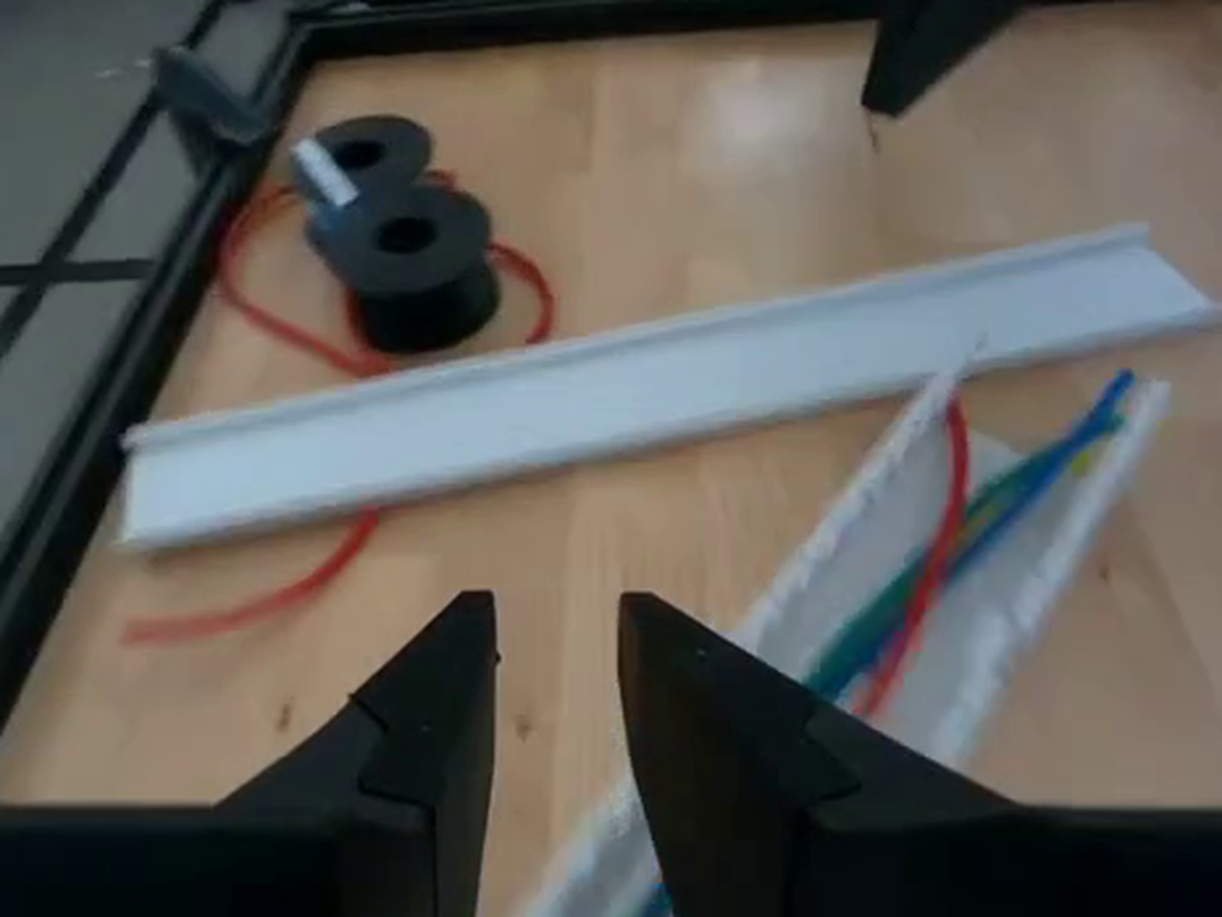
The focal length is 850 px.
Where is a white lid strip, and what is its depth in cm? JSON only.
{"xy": [642, 395], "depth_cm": 30.8}
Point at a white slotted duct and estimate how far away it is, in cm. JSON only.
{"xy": [879, 568], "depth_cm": 25.5}
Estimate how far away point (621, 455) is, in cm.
29.5
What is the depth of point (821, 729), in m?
0.069
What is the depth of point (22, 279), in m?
1.716
